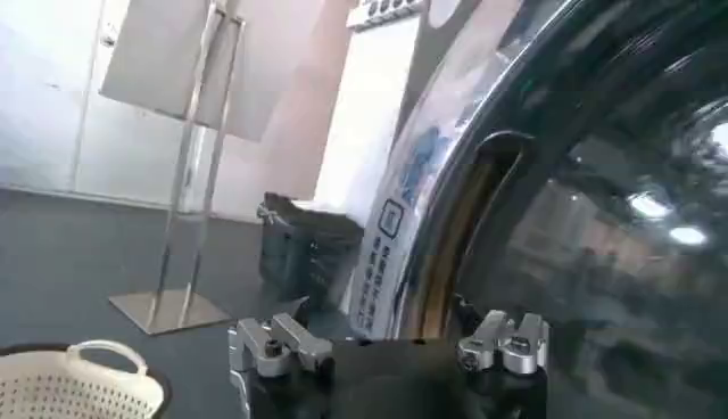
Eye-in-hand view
Question: What distance separates the surface at <25, 126> from the camera?
A: 1.12 m
B: 2.46 m
Answer: B

Question: What's the camera's distance to the surface at <35, 148>?
A: 6.38 m
B: 2.50 m
C: 4.00 m
D: 10.18 m
Answer: B

Question: Is the surface at <92, 99> less than 1 m out from the lens?
A: No
B: Yes
Answer: A

Question: I need the actual distance from the surface at <98, 129> to the surface at <64, 271>, not the on-screen one.
A: 0.70 m
B: 1.75 m
C: 1.11 m
D: 2.75 m
Answer: B

